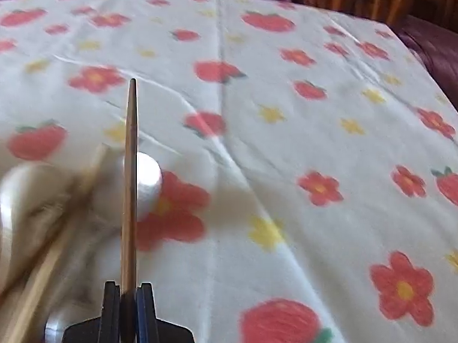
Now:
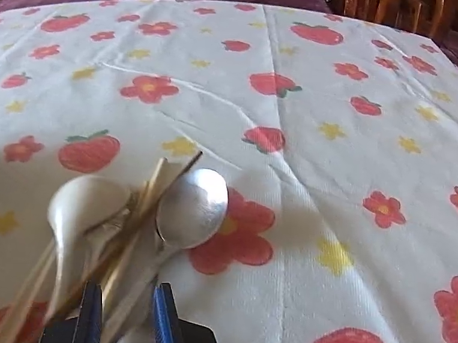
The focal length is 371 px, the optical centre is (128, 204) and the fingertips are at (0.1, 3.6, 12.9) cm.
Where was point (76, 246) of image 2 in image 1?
[21, 228]
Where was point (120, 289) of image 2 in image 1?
[60, 266]
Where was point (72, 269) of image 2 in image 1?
[18, 249]
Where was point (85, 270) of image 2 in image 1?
[28, 250]
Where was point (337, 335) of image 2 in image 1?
[267, 306]
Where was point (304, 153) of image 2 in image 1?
[241, 136]
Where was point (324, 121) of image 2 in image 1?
[264, 105]
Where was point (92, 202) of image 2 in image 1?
[36, 188]
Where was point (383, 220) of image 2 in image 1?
[319, 198]
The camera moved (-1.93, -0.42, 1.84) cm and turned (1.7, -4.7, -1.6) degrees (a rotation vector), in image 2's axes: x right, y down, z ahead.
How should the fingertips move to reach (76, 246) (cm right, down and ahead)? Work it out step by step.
Same point in image 1: (21, 228)
Lens distortion: too large to triangulate
Depth by eye ≈ 20.9 cm
Right of the camera = (x − centre x) × depth ÷ focal length = (76 − 128) × 20.9 ÷ 371 = -2.9 cm
Down from the camera = (y − centre y) × depth ÷ focal length = (246 − 204) × 20.9 ÷ 371 = 2.4 cm
From the fingertips = (right, down, depth) − fingertips = (-2.9, 2.4, 20.9) − (0.1, 3.6, 12.9) = (-3.0, -1.2, 8.0) cm
Would closing now pinch that exact spot? no
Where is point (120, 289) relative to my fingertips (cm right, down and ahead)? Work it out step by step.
Same point in image 1: (60, 266)
Lens distortion: small
Corrected for the turn = (60, 266) rotated by (-1.7, 4.7, 1.6) degrees = (89, 275)
Parallax in x = 89 − 120 = -31 px
Pixels from centre = 89 − 128 = -39 px
Depth = (focal length × move right − pixels from centre × move ahead) ÷ parallax = (371 × (-1.93) − (-39) × 1.84) ÷ (-31) = (-716.03 − (-71.76)) ÷ (-31) = -644.27 ÷ (-31) = 20.8 cm
Right of the camera = (x − centre x) × depth ÷ focal length = (120 − 128) × 20.8 ÷ 371 = -0.4 cm
Down from the camera = (y − centre y) × depth ÷ focal length = (289 − 204) × 20.8 ÷ 371 = 4.8 cm
From the fingertips = (right, down, depth) − fingertips = (-0.4, 4.8, 20.8) − (0.1, 3.6, 12.9) = (-0.5, 1.2, 7.9) cm
Would closing now pinch that exact spot? no
